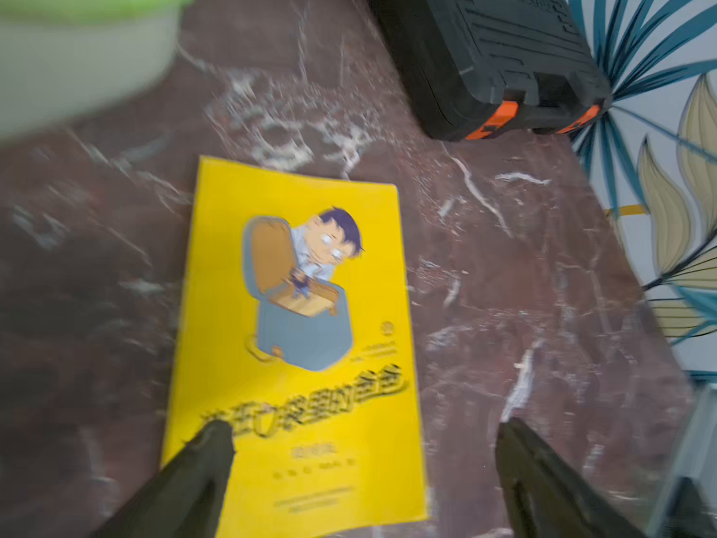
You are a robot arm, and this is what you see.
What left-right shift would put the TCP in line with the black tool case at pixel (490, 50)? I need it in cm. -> 13.1 to the right
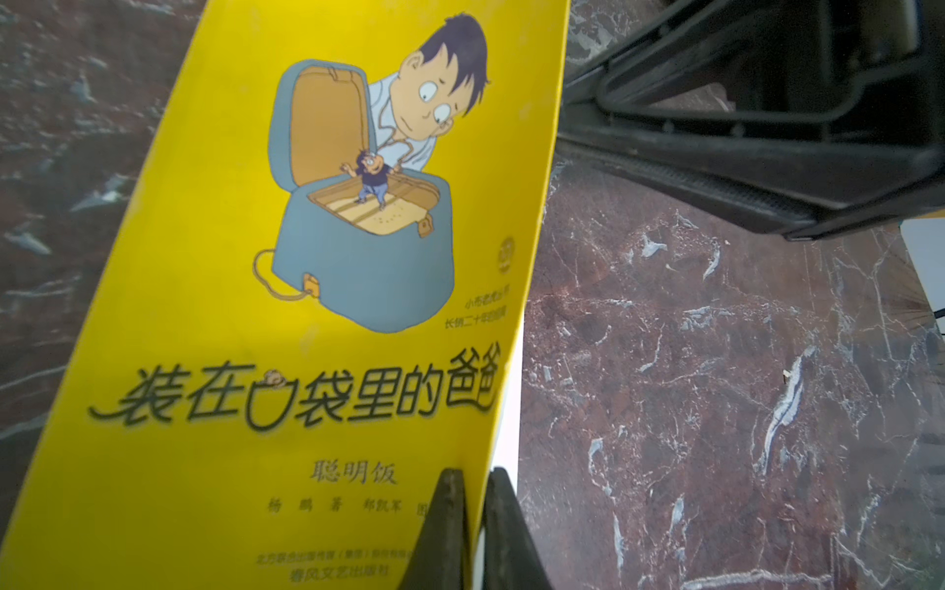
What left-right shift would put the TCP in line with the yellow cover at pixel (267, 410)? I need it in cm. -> 6.4 to the left
